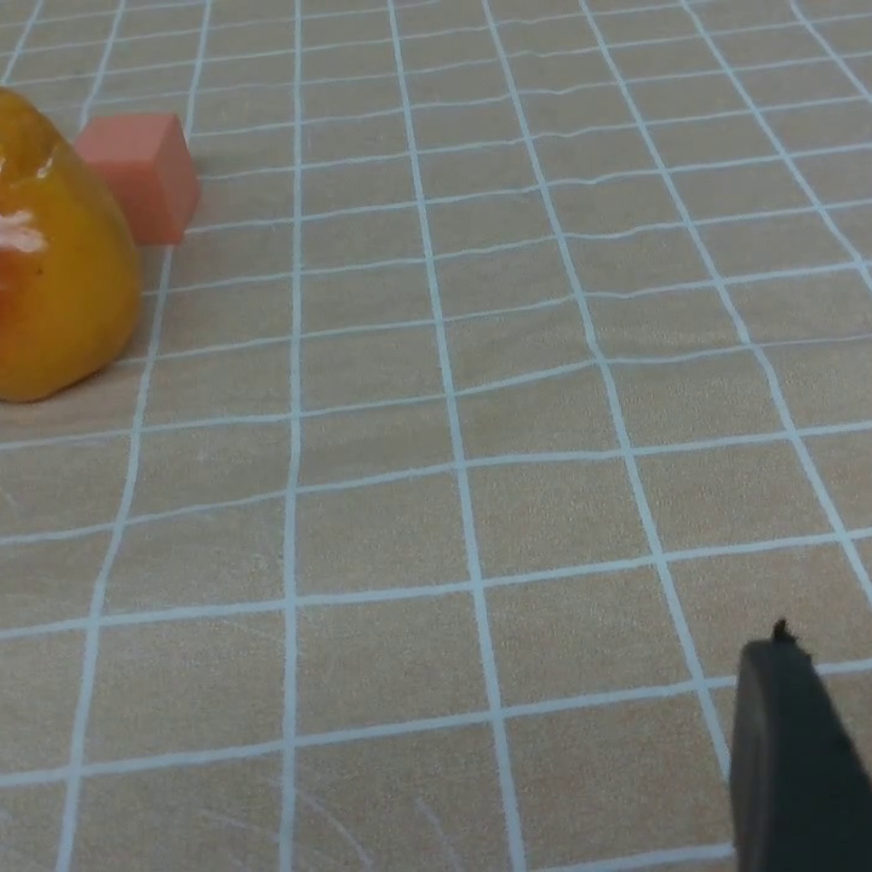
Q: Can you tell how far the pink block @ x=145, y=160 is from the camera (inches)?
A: 15 inches
